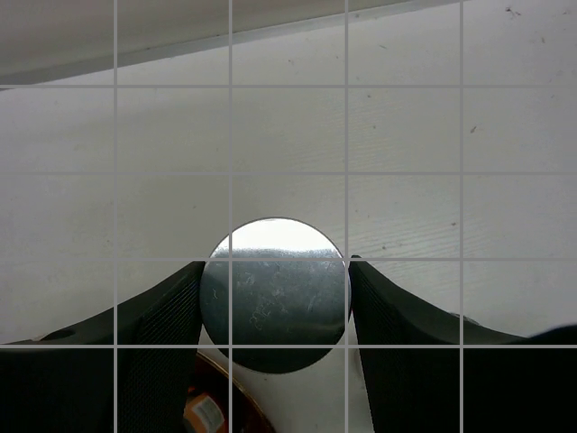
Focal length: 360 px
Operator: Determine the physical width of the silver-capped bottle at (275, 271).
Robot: 2.2 in
